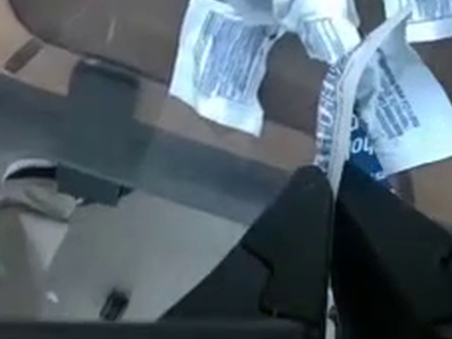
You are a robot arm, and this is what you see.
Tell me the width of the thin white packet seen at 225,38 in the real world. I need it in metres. 0.032m
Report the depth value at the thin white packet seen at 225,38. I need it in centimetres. 21.8cm
